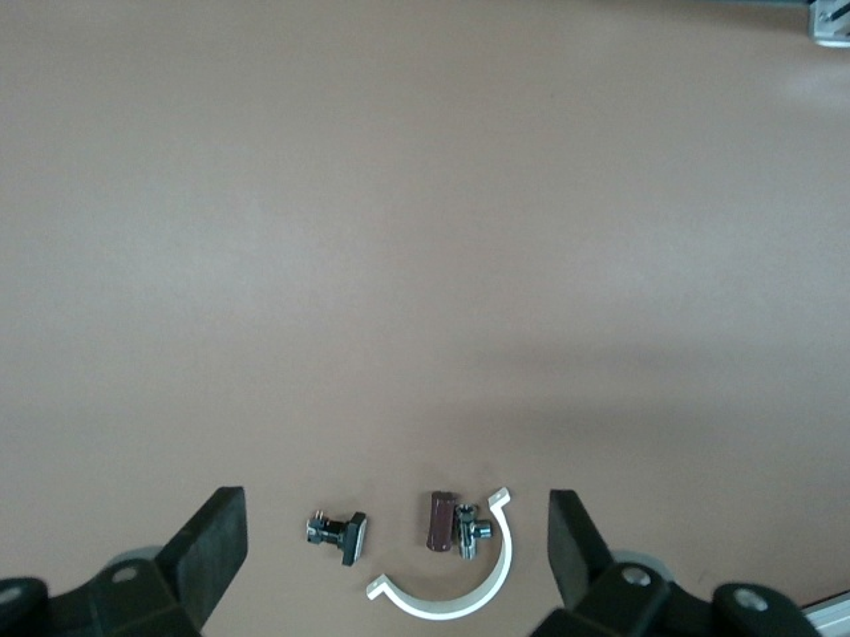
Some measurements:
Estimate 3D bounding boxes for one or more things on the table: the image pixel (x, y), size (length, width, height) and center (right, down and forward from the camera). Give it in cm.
- dark brown cylinder: [440, 538], [6.1, 2.7, 2.5], [1.9, 23.1, 58.9] cm
- metal pipe fitting: [469, 528], [6.2, 3.8, 1.8], [5.6, 24.6, 59.5] cm
- white curved plastic piece: [468, 604], [19.7, 10.0, 1.8], [3.9, 29.2, 59.6] cm

